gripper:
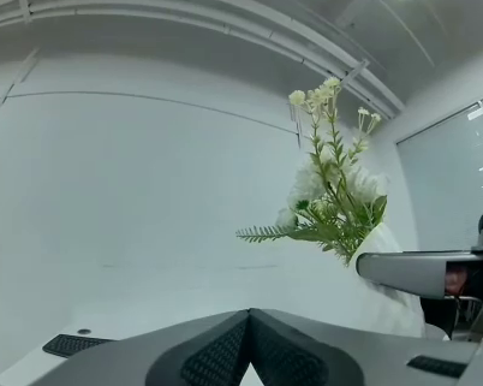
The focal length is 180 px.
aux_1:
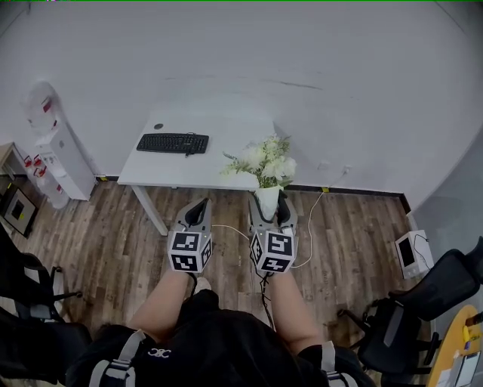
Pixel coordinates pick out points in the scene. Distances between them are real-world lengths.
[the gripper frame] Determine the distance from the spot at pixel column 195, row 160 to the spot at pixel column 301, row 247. Roughly 1.06 metres.
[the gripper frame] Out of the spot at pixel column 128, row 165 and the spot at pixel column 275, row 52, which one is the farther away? The spot at pixel column 275, row 52, it's more distant.
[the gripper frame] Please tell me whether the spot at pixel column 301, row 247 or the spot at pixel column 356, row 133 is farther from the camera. It would be the spot at pixel column 356, row 133.
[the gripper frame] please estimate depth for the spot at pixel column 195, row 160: Estimated at 1.31 metres.
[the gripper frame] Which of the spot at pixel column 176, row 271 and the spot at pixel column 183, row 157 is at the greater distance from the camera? The spot at pixel column 183, row 157, it's more distant.
